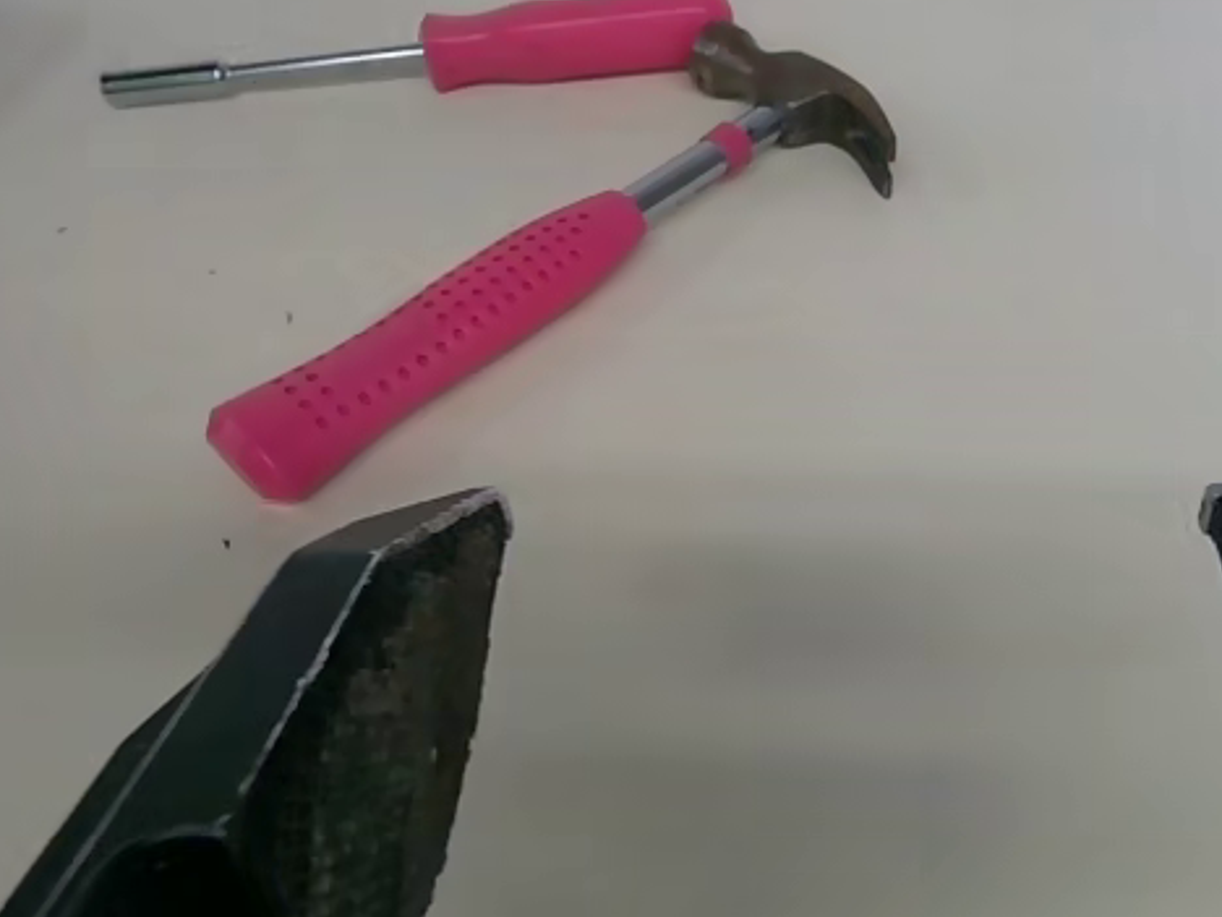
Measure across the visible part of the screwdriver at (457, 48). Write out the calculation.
True span ≈ 16.4 cm
Endpoints: (100, 84), (713, 23)
Span in pixels = sqrt((713 - 100)^2 + (84 - 23)^2) = 616 px
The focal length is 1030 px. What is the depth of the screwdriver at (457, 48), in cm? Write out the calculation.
Distance = focal length * true span / span in pixels = 1030 * 16.4 / 616 = 27.4 cm
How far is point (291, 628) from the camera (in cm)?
6.6
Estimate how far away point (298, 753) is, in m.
0.06
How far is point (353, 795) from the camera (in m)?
0.07
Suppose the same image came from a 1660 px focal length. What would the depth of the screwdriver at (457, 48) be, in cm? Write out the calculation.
Distance = focal length * true span / span in pixels = 1660 * 16.4 / 616 = 44.2 cm
